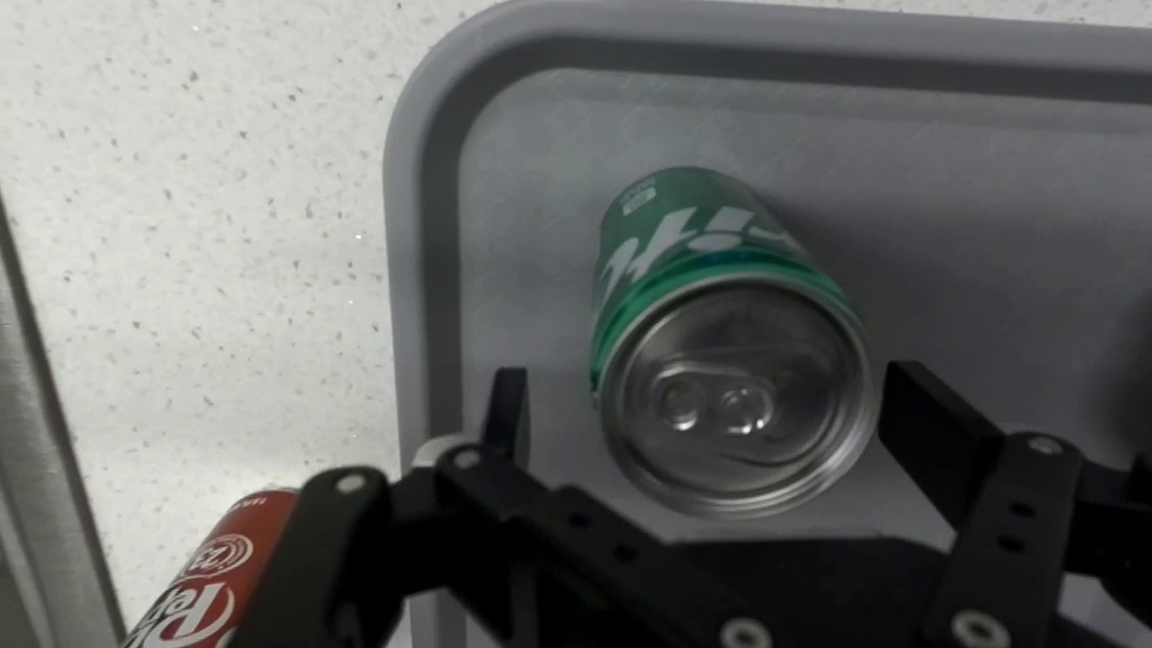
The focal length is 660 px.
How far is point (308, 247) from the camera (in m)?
0.228
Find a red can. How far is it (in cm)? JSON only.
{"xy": [190, 619], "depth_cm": 20.6}
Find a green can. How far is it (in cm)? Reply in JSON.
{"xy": [733, 381], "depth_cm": 12.4}
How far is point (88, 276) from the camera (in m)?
0.235
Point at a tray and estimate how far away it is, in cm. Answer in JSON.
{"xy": [938, 138], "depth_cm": 20.5}
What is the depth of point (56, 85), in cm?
21.0
